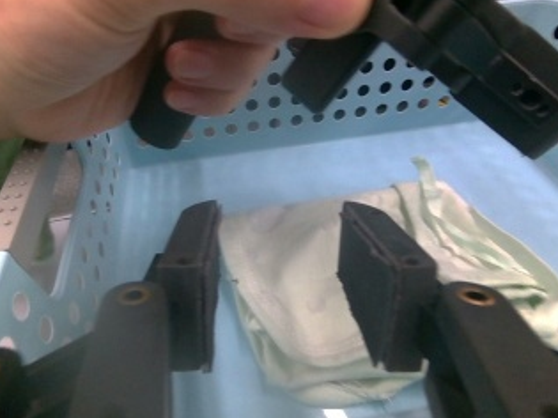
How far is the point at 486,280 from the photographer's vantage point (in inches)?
5.74

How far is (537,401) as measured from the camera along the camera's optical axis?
0.155 ft

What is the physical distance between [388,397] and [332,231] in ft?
0.249

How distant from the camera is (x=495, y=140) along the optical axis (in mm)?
276

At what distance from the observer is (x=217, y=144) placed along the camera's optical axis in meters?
0.262

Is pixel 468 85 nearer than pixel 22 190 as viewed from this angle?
Yes

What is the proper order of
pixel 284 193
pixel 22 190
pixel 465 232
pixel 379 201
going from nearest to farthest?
pixel 22 190, pixel 465 232, pixel 379 201, pixel 284 193

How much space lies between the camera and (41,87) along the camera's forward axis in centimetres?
11.4

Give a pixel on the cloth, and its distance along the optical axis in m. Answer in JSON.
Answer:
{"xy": [287, 287], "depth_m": 0.174}

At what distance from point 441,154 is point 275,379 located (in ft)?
0.616

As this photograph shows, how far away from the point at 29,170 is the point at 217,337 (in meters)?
0.106

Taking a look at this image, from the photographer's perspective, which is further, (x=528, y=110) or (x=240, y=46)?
(x=240, y=46)

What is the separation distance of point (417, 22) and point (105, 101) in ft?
0.346

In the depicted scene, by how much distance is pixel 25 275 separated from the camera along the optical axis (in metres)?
0.117

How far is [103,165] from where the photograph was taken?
0.209m

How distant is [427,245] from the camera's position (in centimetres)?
18.6

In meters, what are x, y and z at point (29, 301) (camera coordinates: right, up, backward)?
(-0.081, -0.030, -0.117)

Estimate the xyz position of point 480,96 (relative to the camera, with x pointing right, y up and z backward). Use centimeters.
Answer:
(5.1, 2.9, -10.2)
